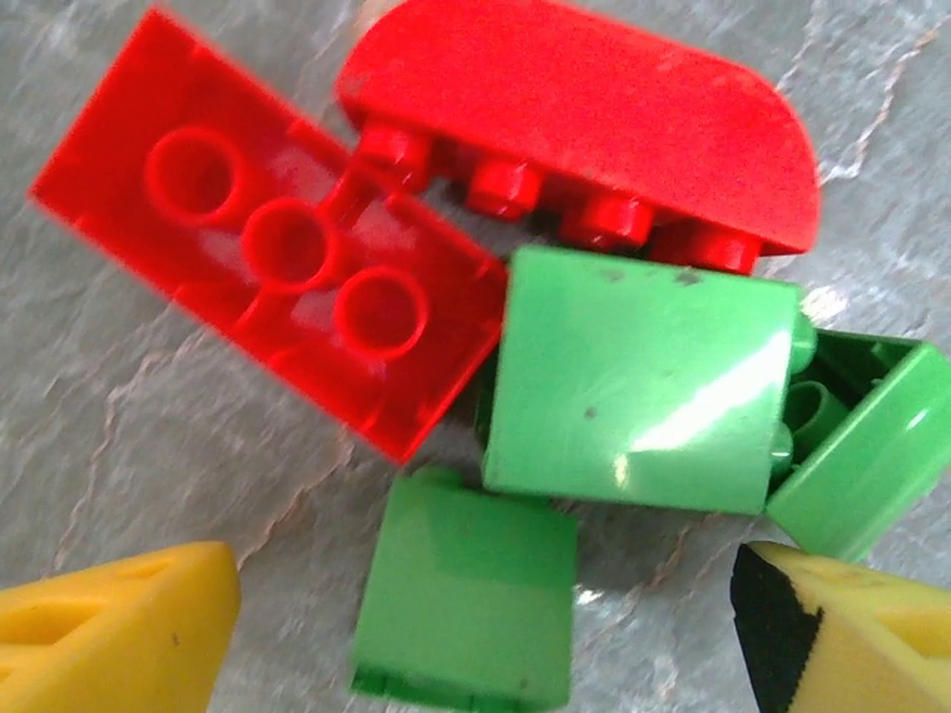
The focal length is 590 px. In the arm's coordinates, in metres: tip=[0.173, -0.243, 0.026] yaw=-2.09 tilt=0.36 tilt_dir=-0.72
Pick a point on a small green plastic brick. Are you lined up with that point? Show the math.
Small green plastic brick: at (464, 627)
Where the gripper would land: (475, 574)
Gap right in the picture ≈ -0.002 m
Gap up in the picture ≈ -0.004 m
Picture right, in the arm's axes = (cos(yaw), sin(yaw)) = (cos(-2.09), sin(-2.09)) = (-0.496, -0.868)
Picture up, in the arm's axes = (-sin(yaw), cos(yaw)) = (0.868, -0.496)
Move = gap right × picture right + gap up × picture up = -0.002 × (-0.496, -0.868) + (-0.004) × (0.868, -0.496) = (-0.002, 0.004) m
Target = tip + move = (0.173, -0.243) + (-0.002, 0.004) = (0.171, -0.239) m
Length of the move = √((-0.002)² + 0.004²) = 0.004 m
Lined up (within 0.02 m)? 0.004 < 0.02, so yes
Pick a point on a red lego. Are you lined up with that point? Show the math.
Red lego: at (186, 170)
Where the gripper would land: (475, 574)
Gap right in the picture ≈ -0.039 m
Gap up in the picture ≈ 0.063 m
Picture right, in the arm's axes = (cos(yaw), sin(yaw)) = (cos(-2.09), sin(-2.09)) = (-0.496, -0.868)
Picture up, in the arm's axes = (-sin(yaw), cos(yaw)) = (0.868, -0.496)
Move = gap right × picture right + gap up × picture up = -0.039 × (-0.496, -0.868) + 0.063 × (0.868, -0.496) = (0.074, 0.003) m
Target = tip + move = (0.173, -0.243) + (0.074, 0.003) = (0.247, -0.240) m
Length of the move = √(0.074² + 0.003²) = 0.074 m
Lined up (within 0.02 m)? 0.074 ≥ 0.02, so no
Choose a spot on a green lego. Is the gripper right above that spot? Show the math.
Green lego: at (645, 370)
Where the gripper would land: (475, 574)
Gap right in the picture ≈ 0.022 m
Gap up in the picture ≈ 0.034 m
Picture right, in the arm's axes = (cos(yaw), sin(yaw)) = (cos(-2.09), sin(-2.09)) = (-0.496, -0.868)
Picture up, in the arm's axes = (-sin(yaw), cos(yaw)) = (0.868, -0.496)
Move = gap right × picture right + gap up × picture up = 0.022 × (-0.496, -0.868) + 0.034 × (0.868, -0.496) = (0.019, -0.036) m
Target = tip + move = (0.173, -0.243) + (0.019, -0.036) = (0.192, -0.279) m
Length of the move = √(0.019² + (-0.036)²) = 0.041 m
Lined up (within 0.02 m)? 0.041 ≥ 0.02, so no
